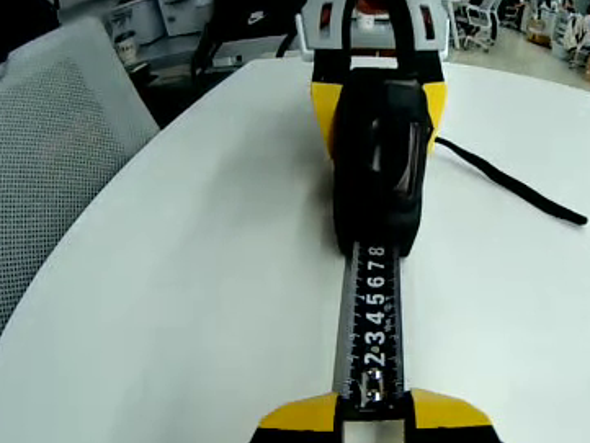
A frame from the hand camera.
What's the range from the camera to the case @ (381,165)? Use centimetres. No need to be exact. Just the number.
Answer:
15
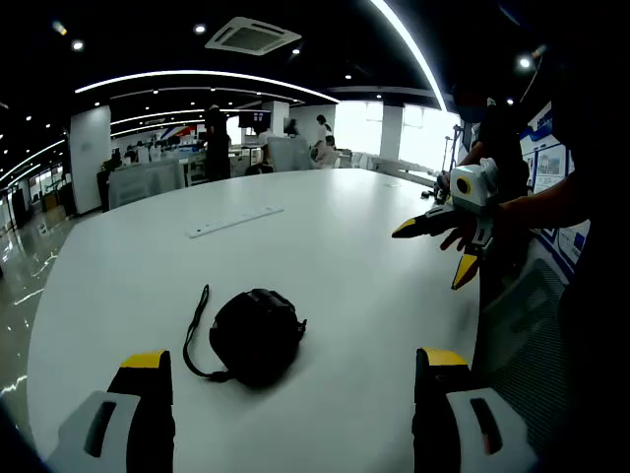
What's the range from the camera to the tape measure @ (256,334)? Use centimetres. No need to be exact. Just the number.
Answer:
15
